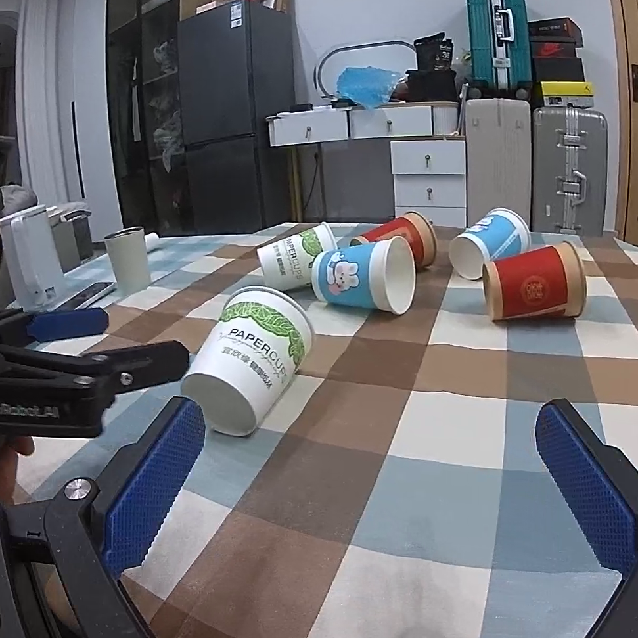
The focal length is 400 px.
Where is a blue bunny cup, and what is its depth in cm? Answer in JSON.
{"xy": [364, 274], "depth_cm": 36.5}
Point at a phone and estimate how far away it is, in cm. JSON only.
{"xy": [97, 290], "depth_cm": 76.7}
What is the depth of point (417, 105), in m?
1.731
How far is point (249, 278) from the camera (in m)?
0.515
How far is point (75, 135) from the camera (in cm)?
232.9
